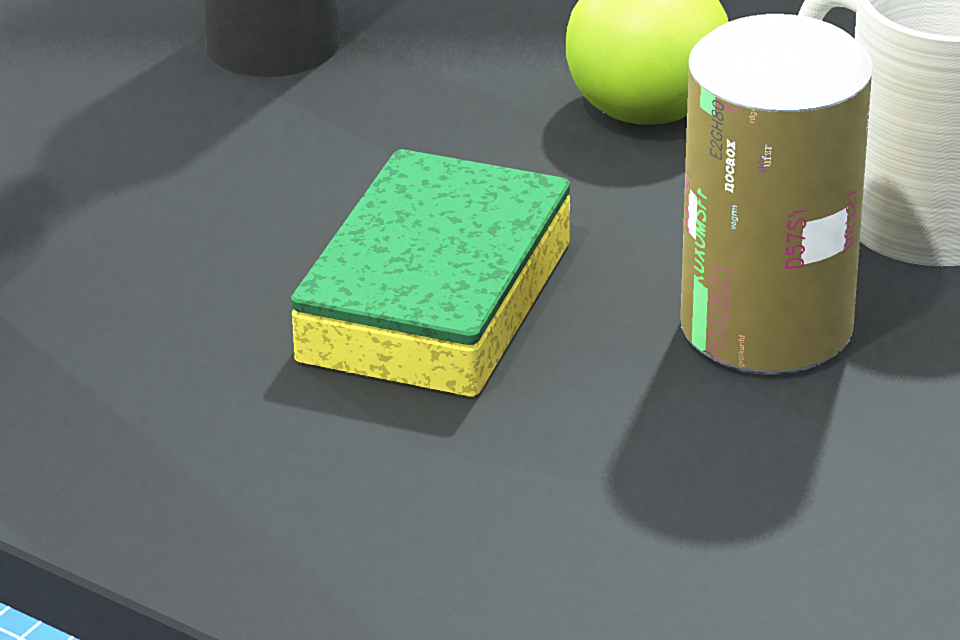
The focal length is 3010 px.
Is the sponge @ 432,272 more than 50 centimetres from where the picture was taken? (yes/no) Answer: Yes.
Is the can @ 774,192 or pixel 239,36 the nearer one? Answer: The can @ 774,192.
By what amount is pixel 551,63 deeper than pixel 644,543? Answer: 27.7 centimetres.
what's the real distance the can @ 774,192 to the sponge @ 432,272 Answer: 13.8 centimetres.
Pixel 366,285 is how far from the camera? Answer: 113.1 centimetres.
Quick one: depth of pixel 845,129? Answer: 107.7 centimetres.
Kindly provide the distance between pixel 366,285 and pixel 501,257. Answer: 5.4 centimetres.
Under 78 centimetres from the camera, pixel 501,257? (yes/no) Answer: No.
